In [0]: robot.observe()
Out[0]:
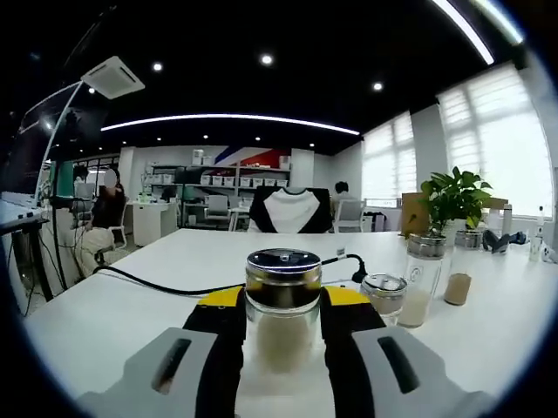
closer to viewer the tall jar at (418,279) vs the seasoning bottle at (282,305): the seasoning bottle
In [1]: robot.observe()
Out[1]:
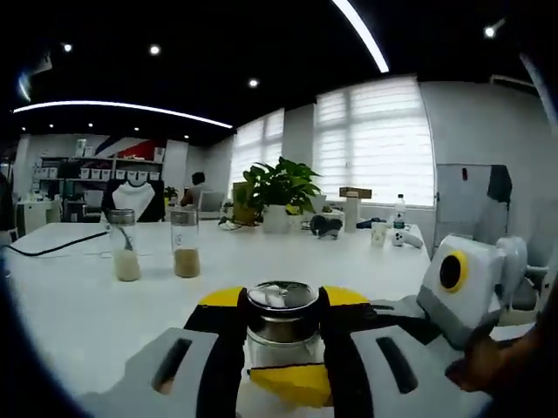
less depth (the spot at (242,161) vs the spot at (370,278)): the spot at (370,278)
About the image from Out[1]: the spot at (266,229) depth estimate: 0.9 m
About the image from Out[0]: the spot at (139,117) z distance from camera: 3.0 m
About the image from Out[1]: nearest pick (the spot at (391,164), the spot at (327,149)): the spot at (391,164)
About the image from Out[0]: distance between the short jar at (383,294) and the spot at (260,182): 4.8 m
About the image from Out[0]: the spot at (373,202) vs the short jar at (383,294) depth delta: 3.4 m
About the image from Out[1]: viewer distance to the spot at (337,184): 2.4 m
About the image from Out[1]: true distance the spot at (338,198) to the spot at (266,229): 1.7 m
